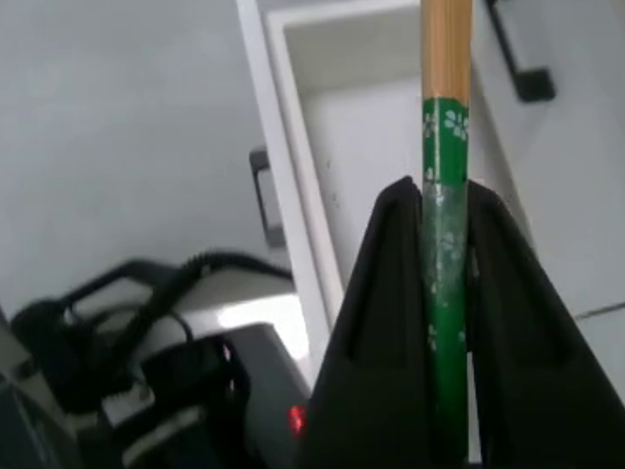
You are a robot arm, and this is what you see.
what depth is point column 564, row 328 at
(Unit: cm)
About 8.1 cm from the camera.
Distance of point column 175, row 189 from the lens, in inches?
Somewhere near 40.6 in.
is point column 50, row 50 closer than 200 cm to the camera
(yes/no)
yes
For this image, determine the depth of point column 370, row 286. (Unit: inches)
3.7 in or so.
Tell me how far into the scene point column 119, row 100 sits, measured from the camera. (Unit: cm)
Close to 107.8 cm.
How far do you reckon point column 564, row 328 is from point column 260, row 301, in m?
That's roughly 0.668 m.
